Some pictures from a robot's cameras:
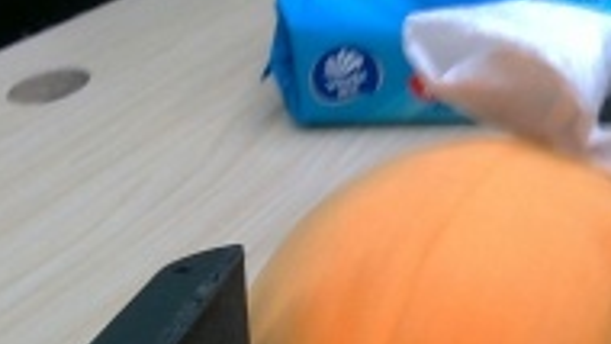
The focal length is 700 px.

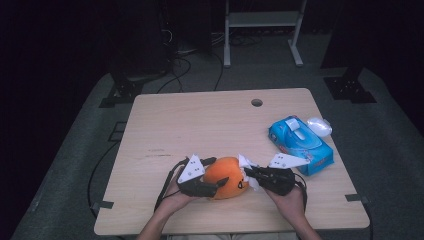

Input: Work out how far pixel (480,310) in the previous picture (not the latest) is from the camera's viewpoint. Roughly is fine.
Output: 0.11 meters
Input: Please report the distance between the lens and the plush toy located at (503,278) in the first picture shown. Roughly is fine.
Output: 0.11 meters
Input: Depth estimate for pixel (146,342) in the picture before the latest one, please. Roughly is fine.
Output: 0.07 meters
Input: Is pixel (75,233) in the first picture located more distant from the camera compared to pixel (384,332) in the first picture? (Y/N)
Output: Y
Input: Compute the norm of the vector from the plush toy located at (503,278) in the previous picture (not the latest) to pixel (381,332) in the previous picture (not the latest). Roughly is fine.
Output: 0.02 meters
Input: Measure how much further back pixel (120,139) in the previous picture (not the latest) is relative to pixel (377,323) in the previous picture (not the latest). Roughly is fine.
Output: 0.29 meters
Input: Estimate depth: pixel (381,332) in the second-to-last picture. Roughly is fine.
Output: 0.10 meters
